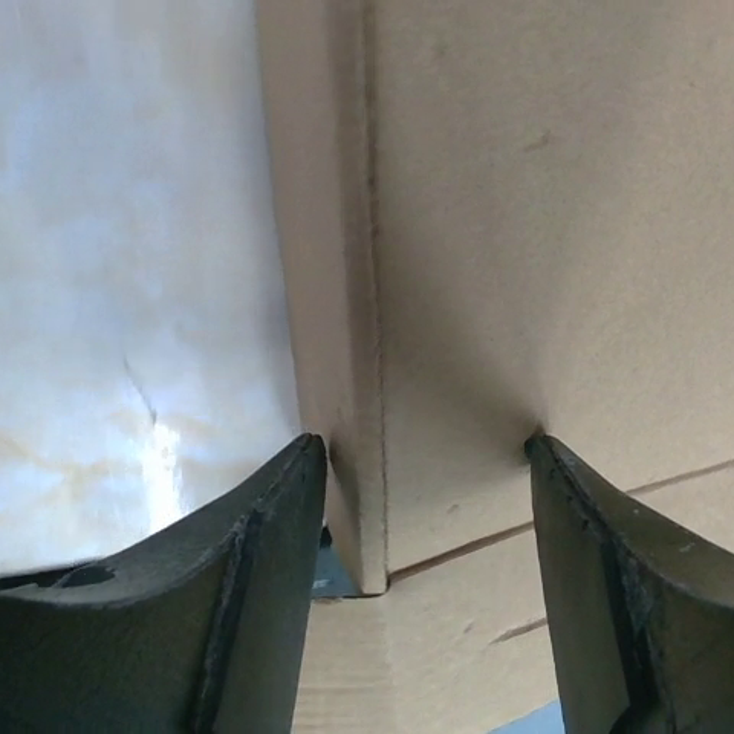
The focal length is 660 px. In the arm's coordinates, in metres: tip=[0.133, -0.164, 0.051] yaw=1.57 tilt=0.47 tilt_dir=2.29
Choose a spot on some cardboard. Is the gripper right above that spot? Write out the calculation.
Cardboard: pixel (670, 222)
Spot straight below the gripper: (426, 452)
Offset right in the image ≈ 0.051 m
Offset up in the image ≈ 0.049 m
Image right, in the arm's axes = (cos(yaw), sin(yaw)) = (cos(1.57), sin(1.57)) = (0.001, 1.000)
Image up, in the arm's axes = (-sin(yaw), cos(yaw)) = (-1.000, 0.001)
Move = offset right × image right + offset up × image up = 0.051 × (0.001, 1.000) + 0.049 × (-1.000, 0.001) = (-0.049, 0.051) m
Goal = tip + move = (0.133, -0.164) + (-0.049, 0.051) = (0.084, -0.113) m
Distance to move = √((-0.049)² + 0.051²) = 0.071 m
Lined up (within 0.02 m)? 0.071 ≥ 0.02, so no
